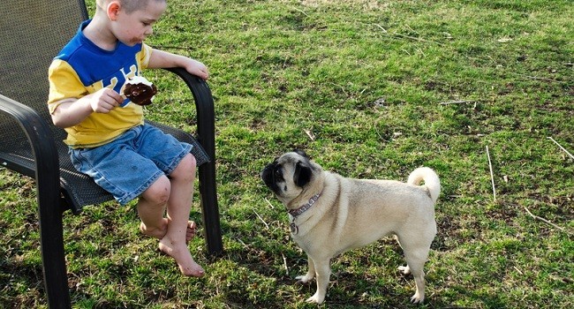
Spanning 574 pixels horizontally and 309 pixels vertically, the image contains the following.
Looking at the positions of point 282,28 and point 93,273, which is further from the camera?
point 282,28

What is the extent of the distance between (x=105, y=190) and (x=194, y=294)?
2.77 feet

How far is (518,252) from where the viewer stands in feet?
13.0

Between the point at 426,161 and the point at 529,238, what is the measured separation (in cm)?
105

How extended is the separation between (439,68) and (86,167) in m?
4.20

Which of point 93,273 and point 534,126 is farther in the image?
point 534,126

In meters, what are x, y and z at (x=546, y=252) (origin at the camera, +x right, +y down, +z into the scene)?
(1.66, 0.63, 3.95)

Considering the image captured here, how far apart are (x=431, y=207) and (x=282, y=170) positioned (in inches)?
33.7

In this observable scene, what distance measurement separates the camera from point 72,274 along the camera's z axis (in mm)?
3586

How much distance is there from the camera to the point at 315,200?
3.40 meters

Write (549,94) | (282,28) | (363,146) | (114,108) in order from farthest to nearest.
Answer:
(282,28), (549,94), (363,146), (114,108)

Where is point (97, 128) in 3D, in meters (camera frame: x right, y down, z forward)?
(-0.96, -0.13, 3.15)

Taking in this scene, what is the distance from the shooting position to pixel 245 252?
388cm

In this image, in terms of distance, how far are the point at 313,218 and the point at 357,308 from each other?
1.94 feet

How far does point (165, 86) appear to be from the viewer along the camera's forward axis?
568cm

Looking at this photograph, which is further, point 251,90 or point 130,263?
point 251,90

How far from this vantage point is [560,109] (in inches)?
223

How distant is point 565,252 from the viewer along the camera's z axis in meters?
3.95

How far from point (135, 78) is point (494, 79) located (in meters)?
4.22

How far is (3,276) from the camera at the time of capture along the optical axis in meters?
3.52

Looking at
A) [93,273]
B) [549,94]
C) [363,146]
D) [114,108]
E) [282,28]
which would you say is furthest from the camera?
[282,28]

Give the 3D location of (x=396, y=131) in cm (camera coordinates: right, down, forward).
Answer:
(93, -20, 525)

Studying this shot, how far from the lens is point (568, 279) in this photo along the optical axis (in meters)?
3.74
